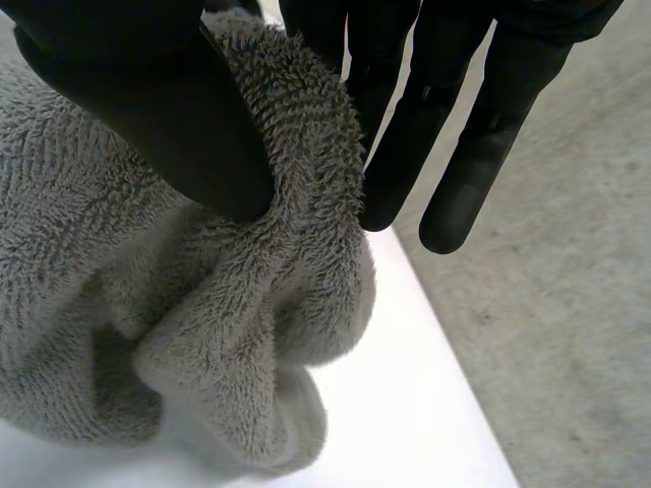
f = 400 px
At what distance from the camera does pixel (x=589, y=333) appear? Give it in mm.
563 millimeters
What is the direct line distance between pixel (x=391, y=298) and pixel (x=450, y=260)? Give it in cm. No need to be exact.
16 centimeters
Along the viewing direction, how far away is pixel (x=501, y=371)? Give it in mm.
630 millimeters
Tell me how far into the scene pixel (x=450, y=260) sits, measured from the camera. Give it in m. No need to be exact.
0.69 meters
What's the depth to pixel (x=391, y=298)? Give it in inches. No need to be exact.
24 inches
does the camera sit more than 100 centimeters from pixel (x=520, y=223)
No
